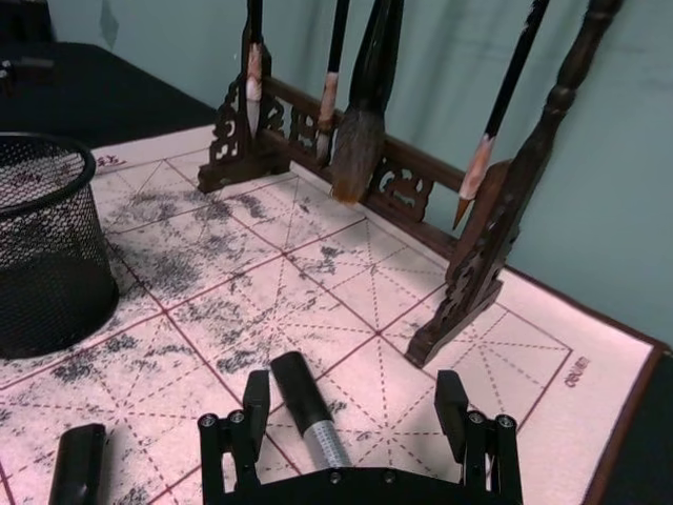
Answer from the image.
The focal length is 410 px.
camera depth of the surface at 218,290: 29.1 cm
which farther the surface at 371,53 vs the surface at 97,82: The surface at 97,82
depth reading for the surface at 380,83: 24.7 cm
depth to the surface at 305,43: 44.0 cm
Distance (the surface at 97,82, the surface at 305,43): 31.7 cm
the surface at 533,369 camera distance: 27.0 cm
